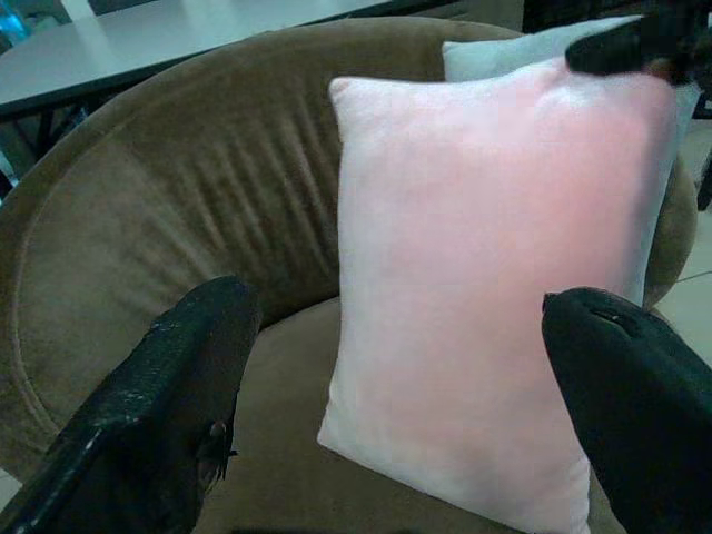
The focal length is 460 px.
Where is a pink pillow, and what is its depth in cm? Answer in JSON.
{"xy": [490, 279], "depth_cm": 30.9}
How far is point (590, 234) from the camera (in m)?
0.278
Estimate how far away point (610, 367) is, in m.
0.075
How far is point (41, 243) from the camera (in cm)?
51.6
